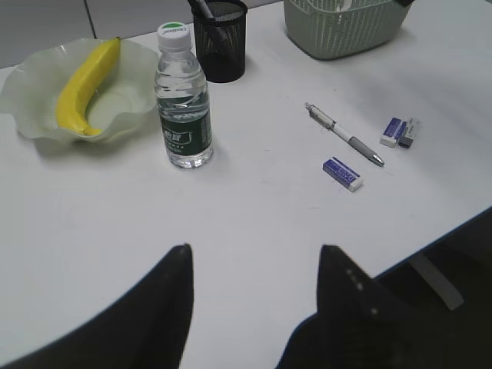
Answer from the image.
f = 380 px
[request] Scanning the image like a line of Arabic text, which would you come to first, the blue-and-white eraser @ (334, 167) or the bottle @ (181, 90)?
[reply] the blue-and-white eraser
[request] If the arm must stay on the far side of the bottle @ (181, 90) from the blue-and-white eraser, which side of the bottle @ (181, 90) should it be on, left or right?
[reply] left
